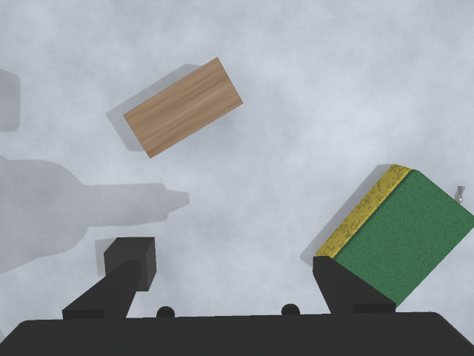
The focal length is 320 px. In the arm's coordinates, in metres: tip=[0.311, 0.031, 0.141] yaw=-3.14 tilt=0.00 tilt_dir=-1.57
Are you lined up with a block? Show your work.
Block: at (183, 107)
Spot straight below the gripper: (224, 191)
Error right in the picture ≈ -0.026 m
Error up in the picture ≈ 0.068 m
Picture right, in the arm's axes = (cos(yaw), sin(yaw)) = (cos(-3.14), sin(-3.14)) = (-1.000, -0.002)
Picture up, in the arm's axes = (-sin(yaw), cos(yaw)) = (0.002, -1.000)
Move = error right * picture right + error up * picture up = -0.026 * (-1.000, -0.002) + 0.068 * (0.002, -1.000) = (0.026, -0.068) m
Goal = tip + move = (0.311, 0.031) + (0.026, -0.068) = (0.337, -0.037) m
Length of the move = sqrt(0.026^2 + (-0.068)^2) = 0.073 m
Lined up (within 0.02 m)? 0.073 >= 0.02, so no
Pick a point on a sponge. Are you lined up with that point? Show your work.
Sponge: at (398, 232)
Spot straight below the gripper: (224, 191)
Error right in the picture ≈ 0.131 m
Error up in the picture ≈ -0.027 m
Picture right, in the arm's axes = (cos(yaw), sin(yaw)) = (cos(-3.14), sin(-3.14)) = (-1.000, -0.002)
Picture up, in the arm's axes = (-sin(yaw), cos(yaw)) = (0.002, -1.000)
Move = error right * picture right + error up * picture up = 0.131 * (-1.000, -0.002) + (-0.027) * (0.002, -1.000) = (-0.131, 0.027) m
Goal = tip + move = (0.311, 0.031) + (-0.131, 0.027) = (0.180, 0.058) m
Length of the move = sqrt((-0.131)^2 + 0.027^2) = 0.134 m
Lined up (within 0.02 m)? 0.134 >= 0.02, so no
